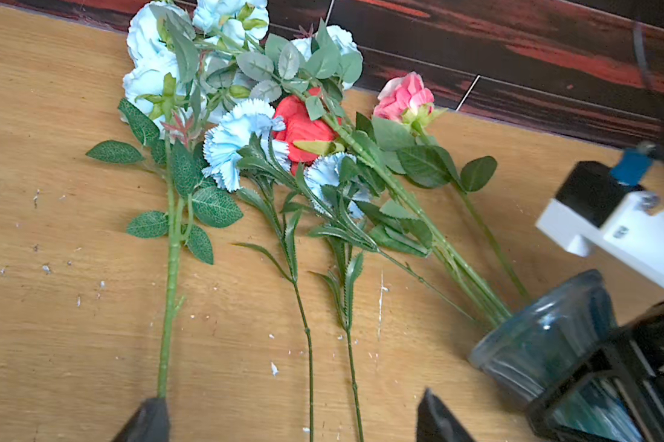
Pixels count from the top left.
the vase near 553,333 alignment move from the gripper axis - 16.6 cm right / 10.0 cm down.
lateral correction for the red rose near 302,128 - Right.
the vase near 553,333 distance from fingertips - 22.9 cm.
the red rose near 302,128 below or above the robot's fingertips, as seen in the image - Above.
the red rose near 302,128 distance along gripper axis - 24.8 cm.
